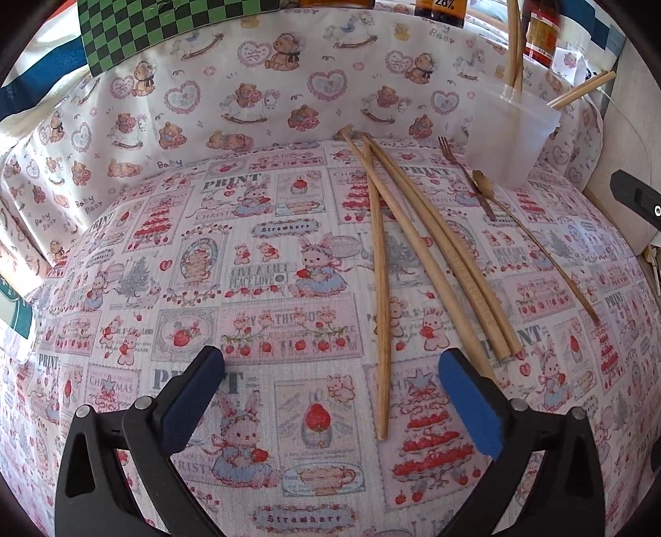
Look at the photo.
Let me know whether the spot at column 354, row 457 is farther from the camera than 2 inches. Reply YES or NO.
YES

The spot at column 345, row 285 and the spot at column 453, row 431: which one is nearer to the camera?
spot at column 453, row 431

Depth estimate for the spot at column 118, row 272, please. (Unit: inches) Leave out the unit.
5.7

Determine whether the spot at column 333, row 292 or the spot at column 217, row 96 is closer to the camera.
spot at column 333, row 292

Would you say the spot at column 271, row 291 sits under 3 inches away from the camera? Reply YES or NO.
NO

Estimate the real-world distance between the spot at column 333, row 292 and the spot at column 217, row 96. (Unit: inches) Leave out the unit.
7.8

